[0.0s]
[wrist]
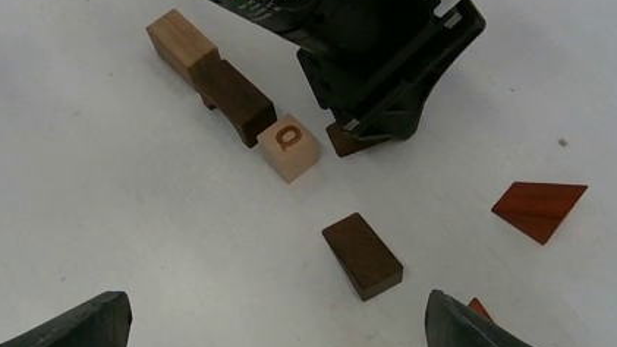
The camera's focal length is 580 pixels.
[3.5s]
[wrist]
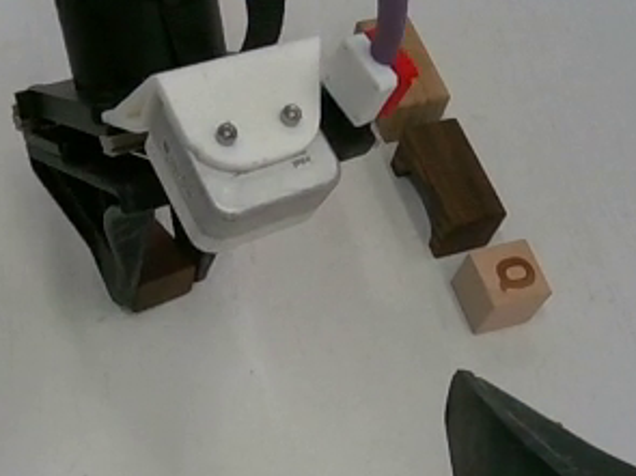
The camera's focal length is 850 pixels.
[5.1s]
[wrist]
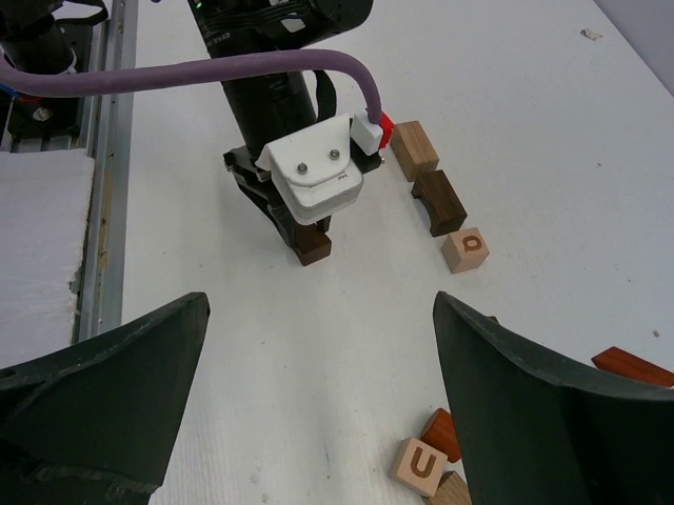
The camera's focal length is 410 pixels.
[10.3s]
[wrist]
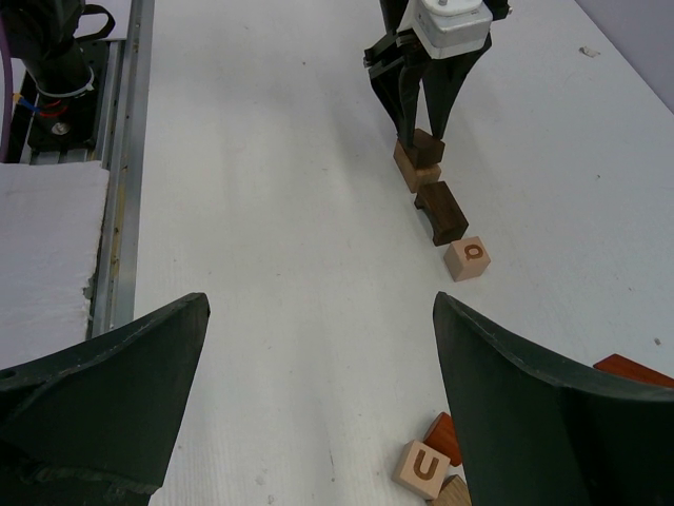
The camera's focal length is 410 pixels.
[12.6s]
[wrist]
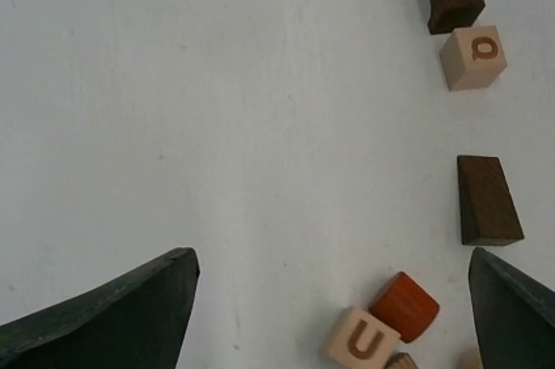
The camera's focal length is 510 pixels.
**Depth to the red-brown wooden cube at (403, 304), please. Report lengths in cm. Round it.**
Looks like 28 centimetres.

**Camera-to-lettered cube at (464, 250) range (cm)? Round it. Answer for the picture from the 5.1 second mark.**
Maybe 38 centimetres.

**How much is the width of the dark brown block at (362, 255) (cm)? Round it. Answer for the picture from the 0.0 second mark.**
Close to 3 centimetres.

